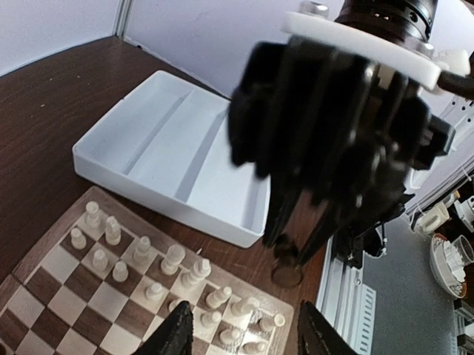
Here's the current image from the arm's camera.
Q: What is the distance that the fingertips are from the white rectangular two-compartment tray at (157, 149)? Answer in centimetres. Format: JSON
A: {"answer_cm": 32.2}
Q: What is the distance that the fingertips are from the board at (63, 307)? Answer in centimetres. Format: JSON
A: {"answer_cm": 19.4}
